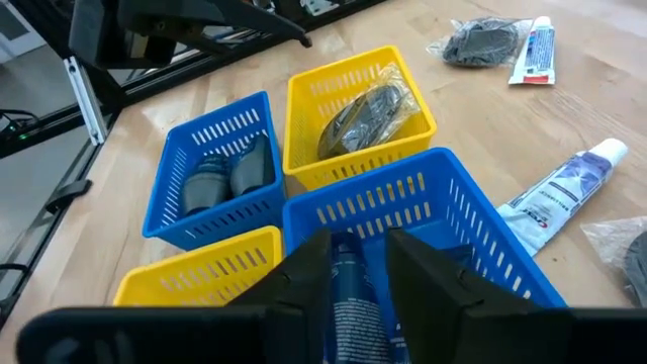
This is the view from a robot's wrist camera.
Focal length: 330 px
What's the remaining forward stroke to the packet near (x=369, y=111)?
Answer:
19.0 cm from the fingertips.
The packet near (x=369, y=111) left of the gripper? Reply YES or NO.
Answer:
NO
